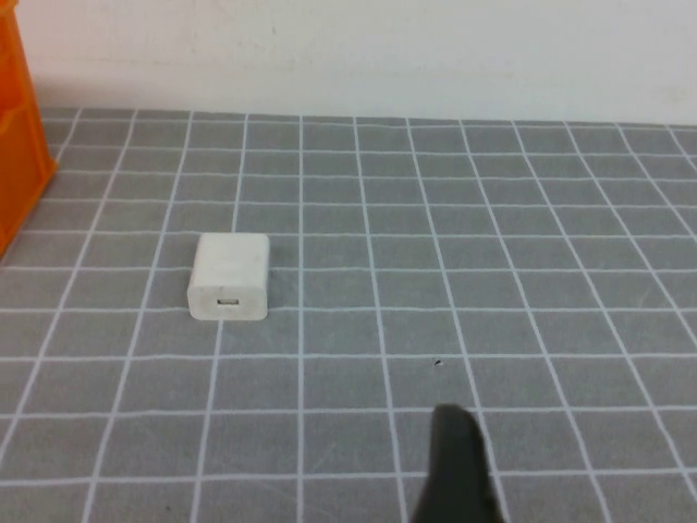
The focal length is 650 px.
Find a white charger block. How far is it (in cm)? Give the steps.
Position in the image: (229, 283)
Endpoints: (228, 233), (228, 319)
Size in the image = 319 - 233 = 86 px
Actual size ≈ 5.5 cm
Distance = focal length · actual size / size in the image = 650 · 5.5 / 86 = 41.6 cm
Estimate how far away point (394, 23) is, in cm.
54.2
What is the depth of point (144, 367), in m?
0.371
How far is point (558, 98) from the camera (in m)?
0.587
